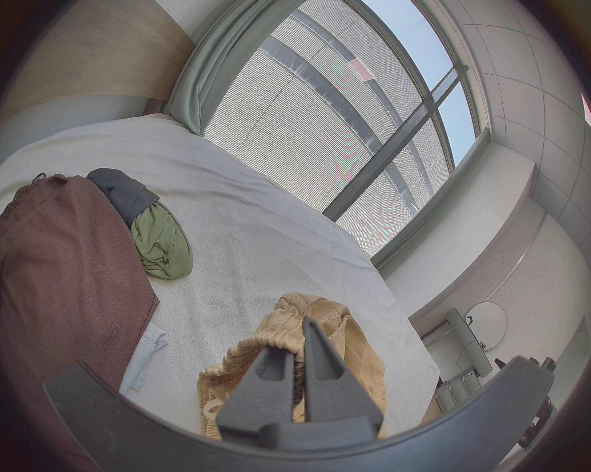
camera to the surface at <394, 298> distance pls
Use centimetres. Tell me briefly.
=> In camera coordinates, the surface at <394, 298> has a depth of 100.4 cm.
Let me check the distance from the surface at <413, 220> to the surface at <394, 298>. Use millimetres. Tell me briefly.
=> Between the surface at <413, 220> and the surface at <394, 298>, the distance is 1161 mm.
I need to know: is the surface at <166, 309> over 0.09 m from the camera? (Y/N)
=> Y.
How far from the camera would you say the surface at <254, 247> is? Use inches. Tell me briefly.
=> In camera coordinates, the surface at <254, 247> has a depth of 16.4 in.
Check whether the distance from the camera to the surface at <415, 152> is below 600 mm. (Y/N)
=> N.
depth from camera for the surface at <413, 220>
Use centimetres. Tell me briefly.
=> The distance from the camera to the surface at <413, 220> is 165.7 cm.
